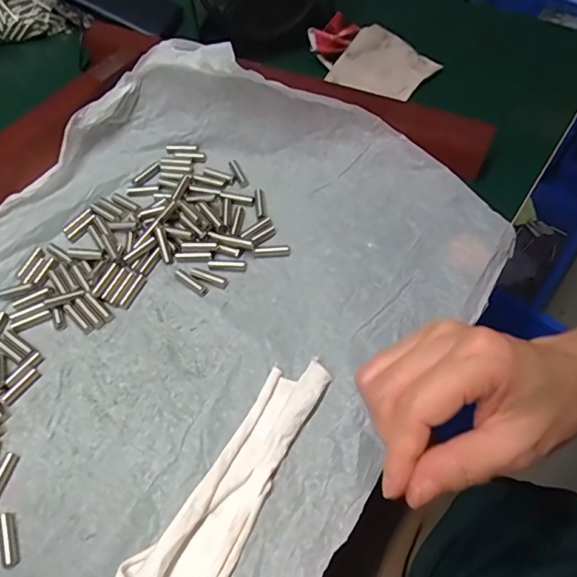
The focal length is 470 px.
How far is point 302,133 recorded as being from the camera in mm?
406

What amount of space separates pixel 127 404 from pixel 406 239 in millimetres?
234

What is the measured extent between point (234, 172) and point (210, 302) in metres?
0.12

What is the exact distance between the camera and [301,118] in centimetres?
39.7

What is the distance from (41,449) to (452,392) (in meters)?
0.26

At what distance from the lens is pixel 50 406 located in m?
0.31

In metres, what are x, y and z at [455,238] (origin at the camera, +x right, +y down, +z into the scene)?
(0.128, -0.039, 0.365)

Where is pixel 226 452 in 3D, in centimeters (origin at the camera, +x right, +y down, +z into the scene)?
(-3.7, 9.8, 28.2)

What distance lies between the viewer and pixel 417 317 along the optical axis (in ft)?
1.07

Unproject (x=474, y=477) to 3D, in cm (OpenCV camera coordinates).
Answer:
(7.4, 7.5, 18.7)

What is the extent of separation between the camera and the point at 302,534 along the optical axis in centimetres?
26.2

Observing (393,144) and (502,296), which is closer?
(393,144)

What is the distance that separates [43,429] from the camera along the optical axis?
0.30 metres

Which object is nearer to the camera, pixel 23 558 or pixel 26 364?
pixel 23 558

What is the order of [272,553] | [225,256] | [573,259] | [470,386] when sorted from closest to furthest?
[470,386] → [272,553] → [225,256] → [573,259]

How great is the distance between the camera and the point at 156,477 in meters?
0.28

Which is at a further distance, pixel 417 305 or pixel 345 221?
pixel 345 221

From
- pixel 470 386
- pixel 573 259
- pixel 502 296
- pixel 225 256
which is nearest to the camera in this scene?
pixel 470 386

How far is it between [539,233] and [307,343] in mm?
1186

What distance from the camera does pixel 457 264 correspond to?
351 mm

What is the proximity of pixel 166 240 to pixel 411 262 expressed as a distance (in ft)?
0.61

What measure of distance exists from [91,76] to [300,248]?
259 millimetres

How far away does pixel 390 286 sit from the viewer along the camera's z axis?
0.34 m
